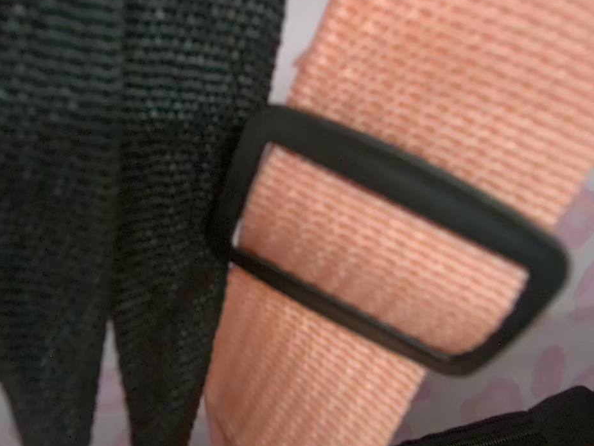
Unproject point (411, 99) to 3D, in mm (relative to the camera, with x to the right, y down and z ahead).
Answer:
(15, -15, 59)

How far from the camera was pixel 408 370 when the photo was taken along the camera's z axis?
0.069 m

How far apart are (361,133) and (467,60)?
0.015 meters

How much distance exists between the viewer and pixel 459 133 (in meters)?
0.059

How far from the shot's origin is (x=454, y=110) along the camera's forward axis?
0.058m

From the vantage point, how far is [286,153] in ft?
0.203

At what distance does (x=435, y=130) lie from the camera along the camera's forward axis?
0.059 m

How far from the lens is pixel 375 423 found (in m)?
0.072

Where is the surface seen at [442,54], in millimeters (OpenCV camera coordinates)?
(18, -20, 56)

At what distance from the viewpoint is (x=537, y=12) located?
0.053 metres

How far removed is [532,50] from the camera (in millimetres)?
55

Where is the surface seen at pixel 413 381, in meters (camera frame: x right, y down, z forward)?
(0.017, 0.023, 0.070)

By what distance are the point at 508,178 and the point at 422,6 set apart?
0.077 ft

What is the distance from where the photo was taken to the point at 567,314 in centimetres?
38.0
